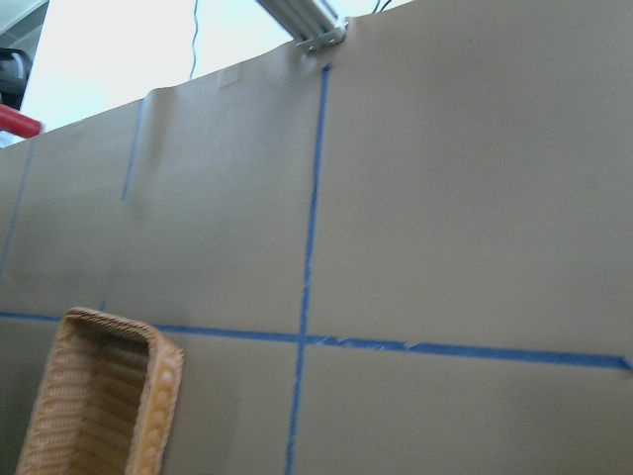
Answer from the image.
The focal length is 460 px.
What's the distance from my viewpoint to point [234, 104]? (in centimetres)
~68.3 centimetres

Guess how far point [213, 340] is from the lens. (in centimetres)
~59.2 centimetres

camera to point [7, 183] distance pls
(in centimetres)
~107.2 centimetres

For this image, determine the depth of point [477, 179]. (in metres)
~0.452 metres

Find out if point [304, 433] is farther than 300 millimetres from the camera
Yes

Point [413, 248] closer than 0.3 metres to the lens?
No

